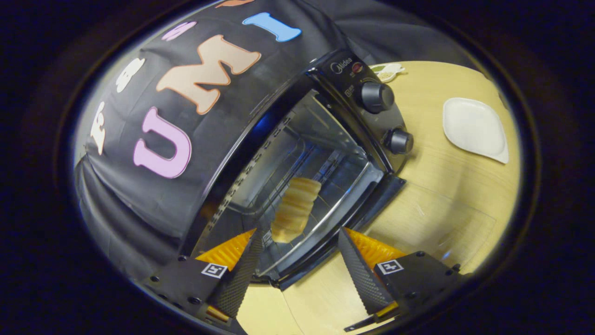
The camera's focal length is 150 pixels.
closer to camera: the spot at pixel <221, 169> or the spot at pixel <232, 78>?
The spot at pixel <221, 169>.

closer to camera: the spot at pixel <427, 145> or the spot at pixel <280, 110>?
The spot at pixel <280, 110>.

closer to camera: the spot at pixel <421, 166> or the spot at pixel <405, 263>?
The spot at pixel <405, 263>.

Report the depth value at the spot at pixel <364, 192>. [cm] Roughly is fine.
Around 18 cm.

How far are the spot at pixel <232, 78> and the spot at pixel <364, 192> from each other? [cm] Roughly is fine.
Around 62 cm.

